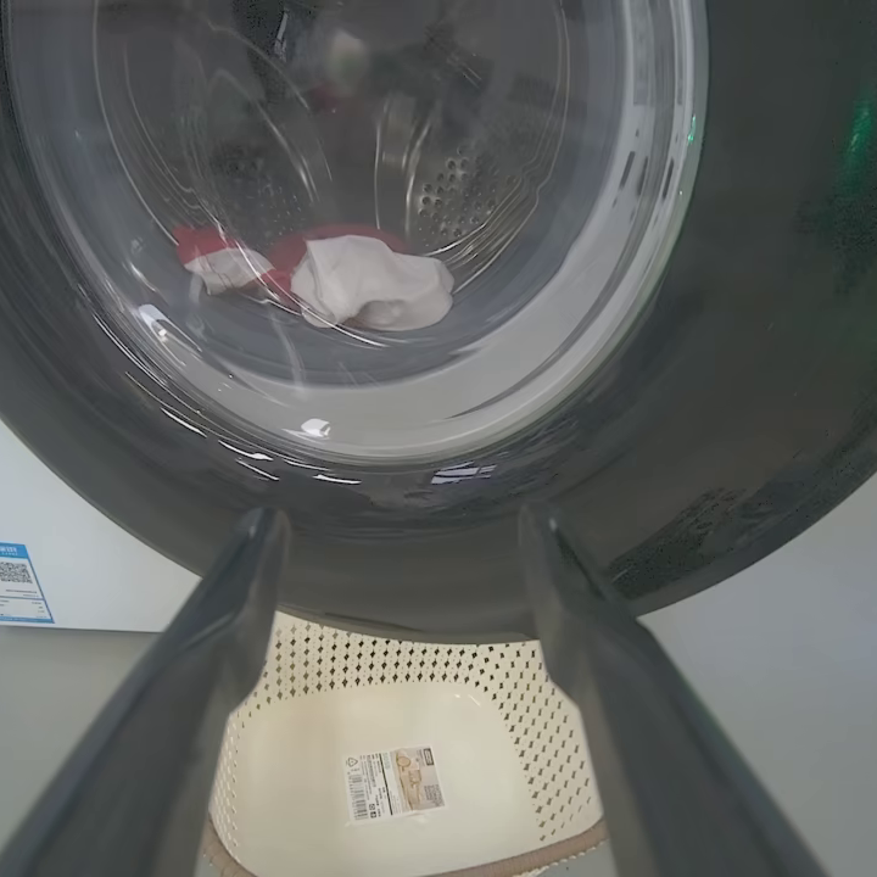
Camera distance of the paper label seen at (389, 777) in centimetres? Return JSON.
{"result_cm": 52.6}
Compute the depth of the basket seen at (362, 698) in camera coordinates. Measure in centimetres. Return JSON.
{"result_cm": 57.5}
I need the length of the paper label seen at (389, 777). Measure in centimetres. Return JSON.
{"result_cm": 8.0}
